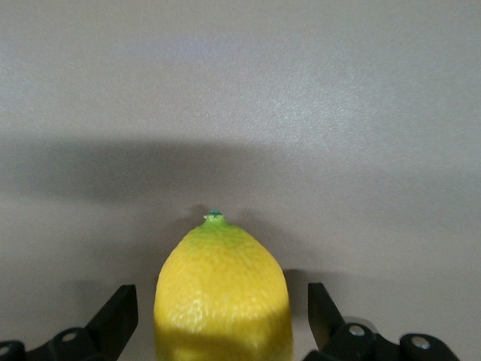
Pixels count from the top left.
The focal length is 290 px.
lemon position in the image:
<223, 293>
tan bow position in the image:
no tan bow visible
